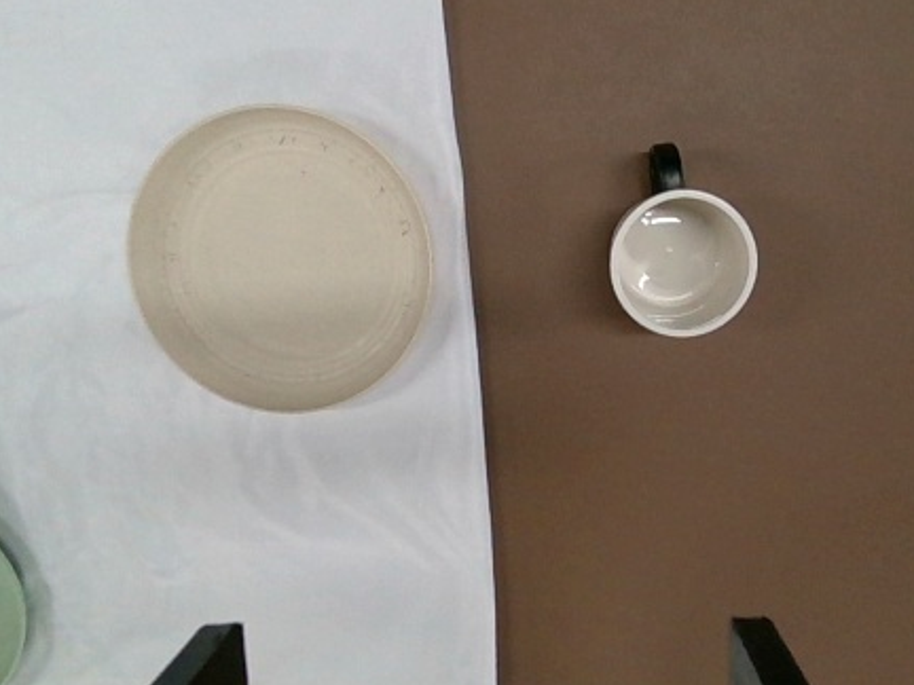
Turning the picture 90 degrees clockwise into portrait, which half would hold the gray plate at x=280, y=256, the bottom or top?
Top.
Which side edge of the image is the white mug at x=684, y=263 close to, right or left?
Right.
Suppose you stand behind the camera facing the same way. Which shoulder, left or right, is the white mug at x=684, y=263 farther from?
Left.
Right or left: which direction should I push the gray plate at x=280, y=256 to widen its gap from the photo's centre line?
Left.
